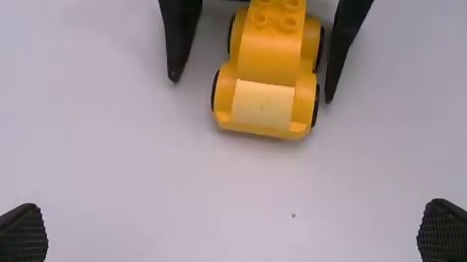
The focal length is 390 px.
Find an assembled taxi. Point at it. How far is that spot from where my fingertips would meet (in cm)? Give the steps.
Where the fingertips would meet: pixel (234, 223), depth ≈ 9.5 cm
Assembled taxi: pixel (270, 63), depth ≈ 20.6 cm
Ahead = object depth − fingertip depth = 20.6 − 9.5 = 11.1 cm
Right of the fingertips ≈ 1.9 cm
Down from the fingertips ≈ -4.4 cm
Total distance = √(ahead² + right² + down²) = √(11.1² + 1.9² + (-4.4)²) = 12.1 cm
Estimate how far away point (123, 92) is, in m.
0.254
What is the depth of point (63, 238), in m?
0.199
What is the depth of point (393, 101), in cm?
24.8
